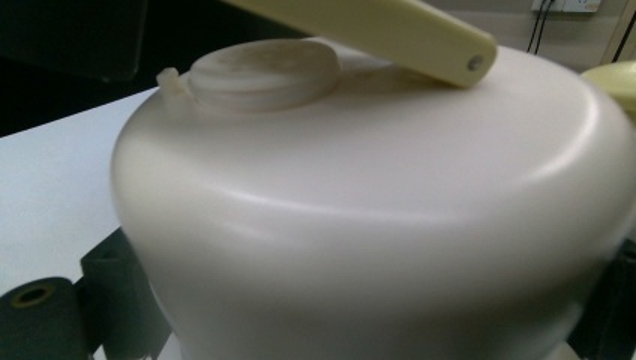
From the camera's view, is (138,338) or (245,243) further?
(138,338)

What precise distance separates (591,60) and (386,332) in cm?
133.8

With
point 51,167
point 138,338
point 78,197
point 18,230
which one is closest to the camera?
point 138,338

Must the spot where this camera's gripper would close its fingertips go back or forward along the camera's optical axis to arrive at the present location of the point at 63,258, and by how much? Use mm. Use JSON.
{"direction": "forward", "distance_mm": 66}

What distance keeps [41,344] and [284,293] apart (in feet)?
0.162

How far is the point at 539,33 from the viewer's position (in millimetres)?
1044

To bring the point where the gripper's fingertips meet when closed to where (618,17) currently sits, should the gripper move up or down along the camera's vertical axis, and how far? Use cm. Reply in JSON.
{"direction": "up", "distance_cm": 47.7}

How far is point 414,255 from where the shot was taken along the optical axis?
0.047m

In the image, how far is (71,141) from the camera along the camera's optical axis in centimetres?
29.7

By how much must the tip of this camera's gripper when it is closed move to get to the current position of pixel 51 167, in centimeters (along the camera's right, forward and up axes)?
(-22.3, 14.8, 1.9)

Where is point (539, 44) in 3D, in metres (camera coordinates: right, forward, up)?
(0.729, 1.057, 0.448)

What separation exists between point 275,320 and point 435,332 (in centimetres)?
2.5

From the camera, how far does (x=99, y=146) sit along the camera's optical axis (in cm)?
28.6

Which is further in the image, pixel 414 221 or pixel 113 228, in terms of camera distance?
pixel 113 228

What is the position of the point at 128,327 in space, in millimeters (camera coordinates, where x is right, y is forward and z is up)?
(-43, 74, -34)

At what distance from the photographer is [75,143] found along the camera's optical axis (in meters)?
0.295

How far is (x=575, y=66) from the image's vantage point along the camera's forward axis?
1036 millimetres

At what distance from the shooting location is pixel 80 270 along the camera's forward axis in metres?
0.170

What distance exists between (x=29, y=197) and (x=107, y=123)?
12.0 centimetres

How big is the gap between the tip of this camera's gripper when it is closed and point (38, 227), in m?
0.205

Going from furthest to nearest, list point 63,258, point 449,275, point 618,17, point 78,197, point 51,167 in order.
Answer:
point 618,17, point 51,167, point 78,197, point 63,258, point 449,275

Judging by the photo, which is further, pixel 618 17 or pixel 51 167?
pixel 618 17

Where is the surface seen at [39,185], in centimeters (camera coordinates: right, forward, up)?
(-20.7, 24.1, -0.3)

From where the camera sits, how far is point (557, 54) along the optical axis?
3.426 feet

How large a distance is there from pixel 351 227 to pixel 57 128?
386 millimetres

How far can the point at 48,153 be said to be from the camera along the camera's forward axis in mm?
280

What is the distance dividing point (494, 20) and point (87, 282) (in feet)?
4.411
